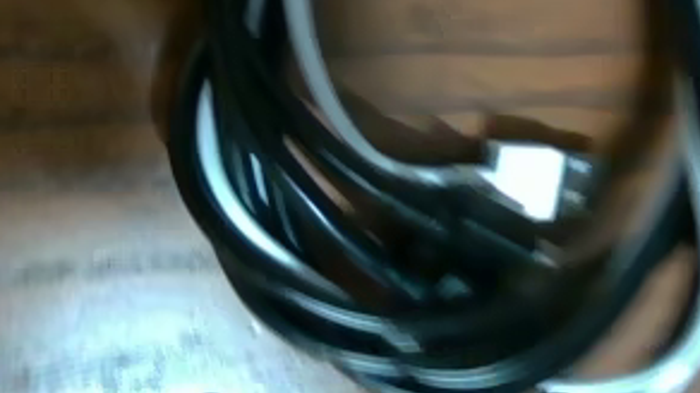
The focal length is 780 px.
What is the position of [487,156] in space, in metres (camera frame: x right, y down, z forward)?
(0.026, -0.007, 0.144)

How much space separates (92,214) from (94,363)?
0.026 m

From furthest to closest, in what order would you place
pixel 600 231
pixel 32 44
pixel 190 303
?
pixel 600 231 > pixel 190 303 > pixel 32 44

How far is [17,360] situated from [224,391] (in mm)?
35

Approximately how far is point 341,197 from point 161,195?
2.9 cm

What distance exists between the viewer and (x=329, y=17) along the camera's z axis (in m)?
0.128

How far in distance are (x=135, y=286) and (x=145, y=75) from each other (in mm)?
35

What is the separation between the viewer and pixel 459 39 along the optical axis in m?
0.137

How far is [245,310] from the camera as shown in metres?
0.137

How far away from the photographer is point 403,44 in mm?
134

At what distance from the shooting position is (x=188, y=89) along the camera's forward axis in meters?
0.120

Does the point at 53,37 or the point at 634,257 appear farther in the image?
the point at 634,257

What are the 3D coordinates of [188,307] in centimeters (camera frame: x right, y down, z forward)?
(-2.7, 1.9, 13.4)

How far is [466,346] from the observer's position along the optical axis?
5.39 inches

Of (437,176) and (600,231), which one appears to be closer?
(437,176)

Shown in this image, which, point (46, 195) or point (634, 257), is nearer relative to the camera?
point (46, 195)

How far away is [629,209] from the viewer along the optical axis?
6.38 inches

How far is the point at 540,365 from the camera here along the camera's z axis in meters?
0.141

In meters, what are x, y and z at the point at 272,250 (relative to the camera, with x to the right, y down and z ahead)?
(-0.012, 0.008, 0.124)

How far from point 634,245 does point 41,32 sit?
0.110 meters

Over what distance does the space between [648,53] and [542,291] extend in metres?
0.053

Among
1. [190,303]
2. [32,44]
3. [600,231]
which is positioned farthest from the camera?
[600,231]

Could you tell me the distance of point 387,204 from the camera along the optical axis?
128mm
